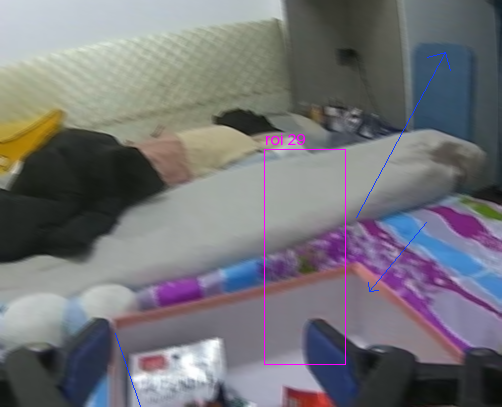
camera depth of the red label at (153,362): 52 cm
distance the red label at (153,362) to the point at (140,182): 63 cm
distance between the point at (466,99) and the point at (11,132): 191 cm
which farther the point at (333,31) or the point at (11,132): the point at (333,31)
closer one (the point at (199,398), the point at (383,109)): the point at (199,398)
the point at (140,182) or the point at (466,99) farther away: the point at (466,99)
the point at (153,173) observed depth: 108 cm
